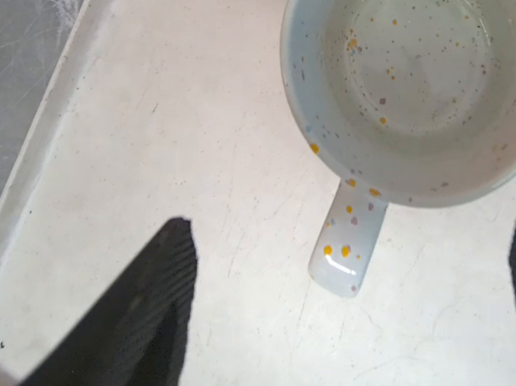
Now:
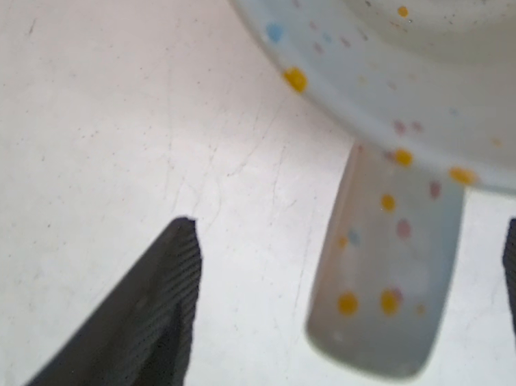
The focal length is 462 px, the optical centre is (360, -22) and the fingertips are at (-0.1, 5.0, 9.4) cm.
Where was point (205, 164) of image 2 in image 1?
[250, 210]
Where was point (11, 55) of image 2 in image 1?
[139, 125]
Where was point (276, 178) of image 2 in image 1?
[295, 225]
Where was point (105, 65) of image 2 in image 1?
[195, 138]
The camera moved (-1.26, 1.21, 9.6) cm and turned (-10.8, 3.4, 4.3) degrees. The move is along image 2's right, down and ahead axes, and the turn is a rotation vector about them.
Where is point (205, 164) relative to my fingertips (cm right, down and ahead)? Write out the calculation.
Match in image 1: (250, 210)
Lens distortion: small, but non-square pixels can throw off triangulation
Estimated depth: about 15.1 cm
Right of the camera: about -5.0 cm
Down from the camera: about 5.7 cm
From the fingertips = (right, down, depth) - fingertips = (-5.0, 5.7, 15.1) - (-0.1, 5.0, 9.4) = (-4.9, 0.7, 5.7) cm
Between the fingers? no
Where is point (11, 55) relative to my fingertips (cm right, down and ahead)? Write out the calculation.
Match in image 1: (139, 125)
Lens distortion: small
Without the rotation = (139, 125) rotated by (10.8, -3.4, -4.3) degrees = (123, 53)
Shift in x = 123 - 11 = 112 px
Pixels from centre = 123 - 360 = -237 px
Depth = (focal length * move right - pixels from centre * move ahead) / shift = (462 * (-1.26) - (-237) * 9.6) / 112 = (-582.12 - (-2275.2)) / 112 = 1693.08 / 112 = 15.1 cm
Right of the camera: about -11.3 cm
Down from the camera: about 2.4 cm
From the fingertips = (right, down, depth) - fingertips = (-11.3, 2.4, 15.1) - (-0.1, 5.0, 9.4) = (-11.2, -2.6, 5.7) cm
Between the fingers? no
